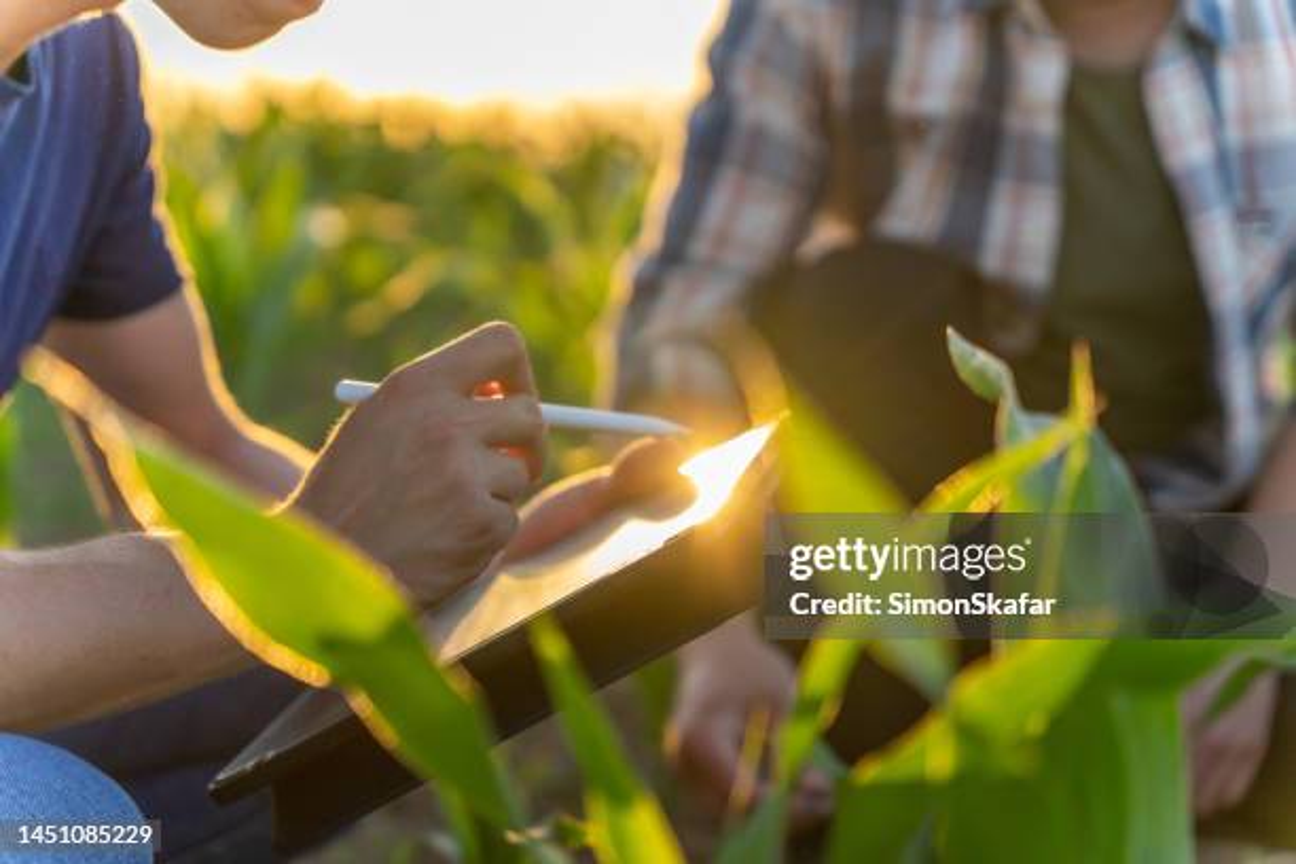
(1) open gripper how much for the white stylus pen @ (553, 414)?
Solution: 0.01 m
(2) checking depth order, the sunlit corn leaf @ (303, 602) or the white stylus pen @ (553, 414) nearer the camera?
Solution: the sunlit corn leaf
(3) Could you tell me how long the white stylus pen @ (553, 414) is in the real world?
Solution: 0.16 m
